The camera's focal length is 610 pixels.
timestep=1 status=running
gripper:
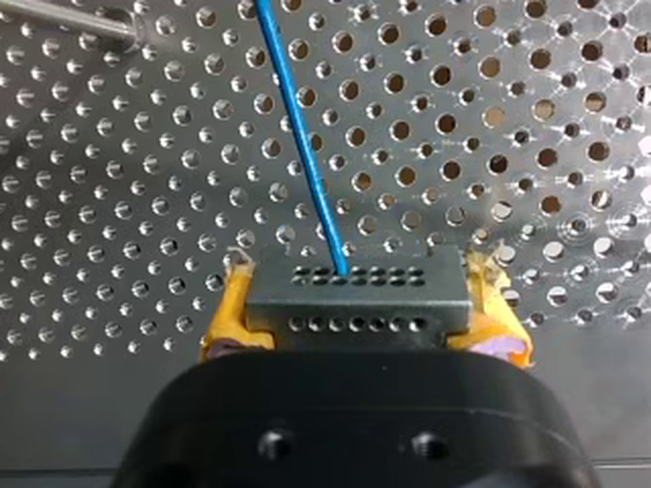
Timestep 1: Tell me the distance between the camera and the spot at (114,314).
32.0 centimetres

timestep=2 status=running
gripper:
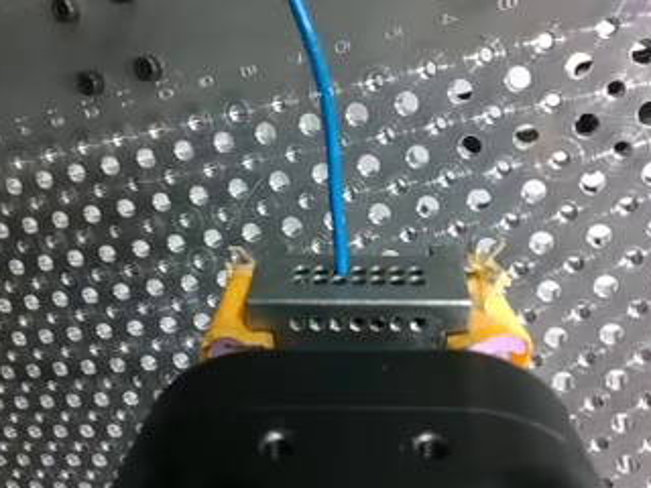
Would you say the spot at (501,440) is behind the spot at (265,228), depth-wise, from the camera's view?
no

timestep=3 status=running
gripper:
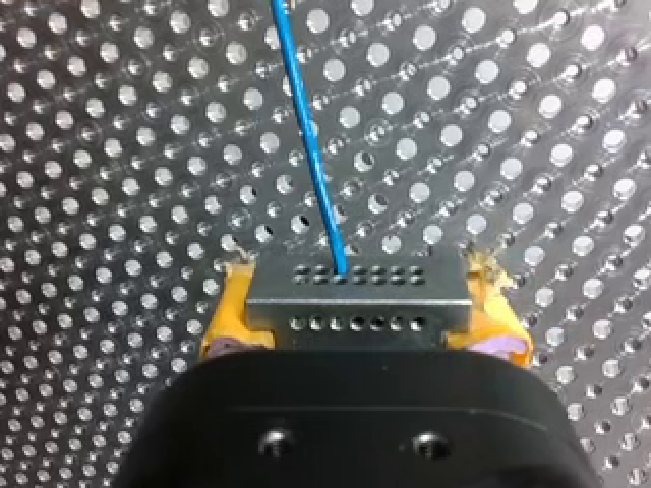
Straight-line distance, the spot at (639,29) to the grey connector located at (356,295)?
17.5 centimetres

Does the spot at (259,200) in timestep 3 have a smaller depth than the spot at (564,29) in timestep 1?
no

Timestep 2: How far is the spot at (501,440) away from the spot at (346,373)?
2.2 centimetres

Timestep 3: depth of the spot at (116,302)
34.7 centimetres

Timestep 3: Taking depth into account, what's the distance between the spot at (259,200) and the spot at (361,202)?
5.1 centimetres

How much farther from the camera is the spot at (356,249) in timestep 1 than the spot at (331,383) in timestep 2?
20.0 centimetres

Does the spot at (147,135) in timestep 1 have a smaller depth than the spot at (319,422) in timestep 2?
no

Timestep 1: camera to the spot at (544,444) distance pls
7.1 centimetres

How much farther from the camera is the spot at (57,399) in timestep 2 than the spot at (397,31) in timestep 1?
10.1 centimetres

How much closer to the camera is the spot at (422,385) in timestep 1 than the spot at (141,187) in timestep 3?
23.5 centimetres

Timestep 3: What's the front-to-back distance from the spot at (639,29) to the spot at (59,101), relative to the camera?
8.6 centimetres

